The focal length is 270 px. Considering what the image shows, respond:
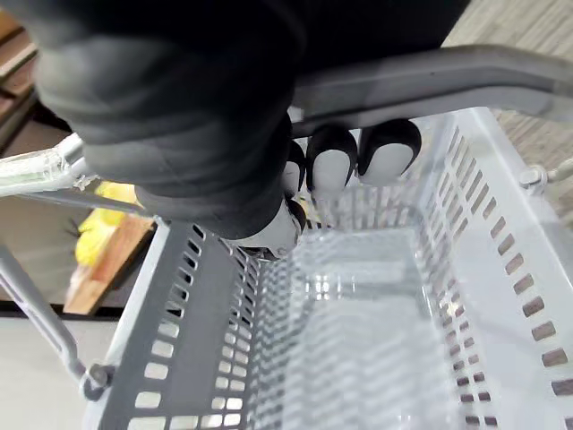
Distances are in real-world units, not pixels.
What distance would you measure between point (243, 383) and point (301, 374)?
6.9 centimetres

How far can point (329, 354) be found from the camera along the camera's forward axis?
334 millimetres

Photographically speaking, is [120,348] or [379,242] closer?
[120,348]

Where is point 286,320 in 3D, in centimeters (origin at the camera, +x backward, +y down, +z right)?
(-35.4, 12.6, 1.0)

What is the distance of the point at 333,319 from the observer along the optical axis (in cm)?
34.9

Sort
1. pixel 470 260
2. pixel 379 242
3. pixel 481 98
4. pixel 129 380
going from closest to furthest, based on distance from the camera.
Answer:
pixel 481 98 → pixel 129 380 → pixel 470 260 → pixel 379 242

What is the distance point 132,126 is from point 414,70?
64mm

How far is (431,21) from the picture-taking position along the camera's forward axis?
5.9cm

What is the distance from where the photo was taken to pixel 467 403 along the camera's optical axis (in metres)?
0.237

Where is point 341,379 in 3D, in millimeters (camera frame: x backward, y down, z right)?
(-313, 180, 72)

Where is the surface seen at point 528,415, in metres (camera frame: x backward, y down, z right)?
(-0.163, 0.120, 0.156)

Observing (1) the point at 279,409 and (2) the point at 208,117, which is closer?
(2) the point at 208,117

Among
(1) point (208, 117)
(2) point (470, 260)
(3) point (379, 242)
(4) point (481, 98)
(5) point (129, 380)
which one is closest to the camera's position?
(1) point (208, 117)

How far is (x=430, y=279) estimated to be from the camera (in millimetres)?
320

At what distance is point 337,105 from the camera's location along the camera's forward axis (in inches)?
3.11

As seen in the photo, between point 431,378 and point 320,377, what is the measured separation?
11.8 centimetres

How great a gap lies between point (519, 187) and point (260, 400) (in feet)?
1.038

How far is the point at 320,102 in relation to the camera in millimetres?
78

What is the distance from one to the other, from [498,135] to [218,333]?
0.967 feet

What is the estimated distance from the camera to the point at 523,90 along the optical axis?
0.064 metres

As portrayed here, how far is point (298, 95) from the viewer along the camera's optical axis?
76 millimetres

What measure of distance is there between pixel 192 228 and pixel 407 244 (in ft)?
0.873

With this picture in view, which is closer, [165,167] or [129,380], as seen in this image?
[165,167]
